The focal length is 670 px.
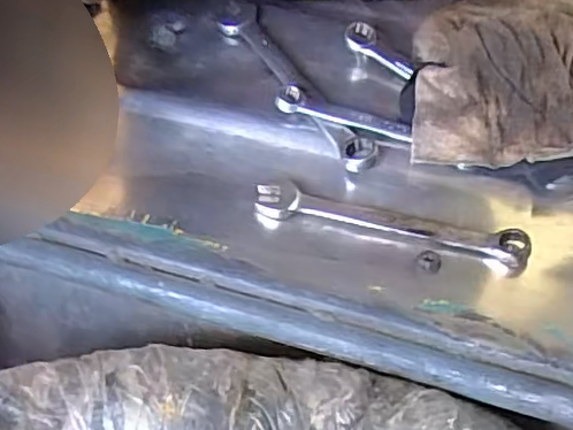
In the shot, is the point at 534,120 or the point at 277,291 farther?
the point at 534,120

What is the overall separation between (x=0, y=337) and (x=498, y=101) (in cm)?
33.1

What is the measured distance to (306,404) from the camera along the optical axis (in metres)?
0.288

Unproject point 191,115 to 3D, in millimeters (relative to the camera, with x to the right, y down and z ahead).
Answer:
(-59, -61, 414)

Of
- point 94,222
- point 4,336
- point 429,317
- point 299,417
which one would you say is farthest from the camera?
point 4,336

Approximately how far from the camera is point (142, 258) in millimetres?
350

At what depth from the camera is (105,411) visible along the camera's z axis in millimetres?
290

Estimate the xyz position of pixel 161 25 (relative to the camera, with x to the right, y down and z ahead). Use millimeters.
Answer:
(-86, -131, 464)

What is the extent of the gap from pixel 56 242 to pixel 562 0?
0.356 meters

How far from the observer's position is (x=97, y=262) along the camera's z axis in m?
0.349

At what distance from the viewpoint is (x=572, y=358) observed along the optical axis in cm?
29.8

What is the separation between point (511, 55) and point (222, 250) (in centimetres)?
20.3

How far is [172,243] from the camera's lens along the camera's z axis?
0.352 meters

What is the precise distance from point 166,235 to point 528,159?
0.203 m

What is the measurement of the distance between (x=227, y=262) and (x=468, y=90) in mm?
168

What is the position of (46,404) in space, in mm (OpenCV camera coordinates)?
(-105, 83, 292)

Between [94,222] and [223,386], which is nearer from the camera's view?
[223,386]

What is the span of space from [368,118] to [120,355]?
7.60 inches

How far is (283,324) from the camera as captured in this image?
31.9 centimetres

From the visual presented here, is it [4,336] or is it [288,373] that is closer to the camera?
[288,373]

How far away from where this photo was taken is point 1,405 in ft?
0.962

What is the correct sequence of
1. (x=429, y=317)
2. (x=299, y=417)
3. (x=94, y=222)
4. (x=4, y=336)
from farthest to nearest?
(x=4, y=336), (x=94, y=222), (x=429, y=317), (x=299, y=417)

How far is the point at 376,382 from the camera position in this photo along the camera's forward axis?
300mm
